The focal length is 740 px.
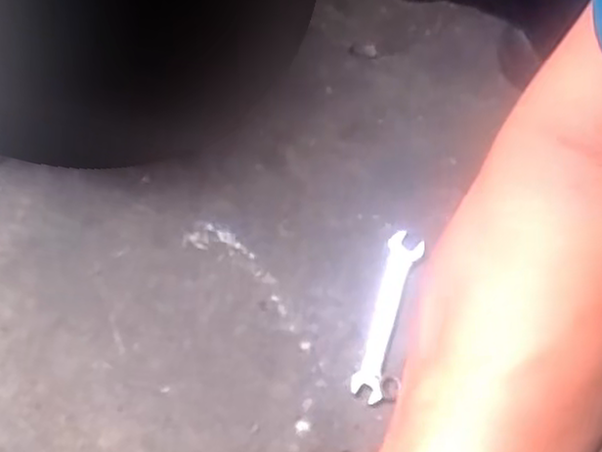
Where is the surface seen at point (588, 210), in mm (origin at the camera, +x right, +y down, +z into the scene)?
(97, -5, 243)

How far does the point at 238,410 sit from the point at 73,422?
135mm

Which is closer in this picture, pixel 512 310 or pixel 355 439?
pixel 512 310

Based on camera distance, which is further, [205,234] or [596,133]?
[205,234]

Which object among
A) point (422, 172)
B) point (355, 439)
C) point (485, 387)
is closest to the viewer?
point (485, 387)

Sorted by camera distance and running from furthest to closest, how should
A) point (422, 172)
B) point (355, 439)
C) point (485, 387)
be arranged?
point (422, 172) → point (355, 439) → point (485, 387)

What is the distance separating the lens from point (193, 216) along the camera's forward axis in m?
0.677

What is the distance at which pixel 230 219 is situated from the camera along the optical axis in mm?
671

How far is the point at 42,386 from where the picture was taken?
63.5 cm

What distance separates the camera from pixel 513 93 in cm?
66.6

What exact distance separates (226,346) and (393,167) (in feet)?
0.707

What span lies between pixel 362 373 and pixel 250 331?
0.101m

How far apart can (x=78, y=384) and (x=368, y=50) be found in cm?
39.7

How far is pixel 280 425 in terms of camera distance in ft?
1.984

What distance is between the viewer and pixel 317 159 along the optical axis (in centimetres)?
67.5

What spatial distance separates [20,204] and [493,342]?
1.808 feet

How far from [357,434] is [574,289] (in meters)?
0.388

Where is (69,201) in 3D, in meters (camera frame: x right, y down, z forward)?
(-0.212, -0.023, 0.691)

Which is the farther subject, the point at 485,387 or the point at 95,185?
the point at 95,185

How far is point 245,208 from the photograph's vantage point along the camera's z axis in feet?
2.211

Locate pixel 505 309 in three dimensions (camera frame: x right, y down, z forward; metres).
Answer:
(0.068, 0.028, 0.243)

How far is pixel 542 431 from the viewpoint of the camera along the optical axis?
0.797 ft

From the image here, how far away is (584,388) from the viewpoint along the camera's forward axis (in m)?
0.245
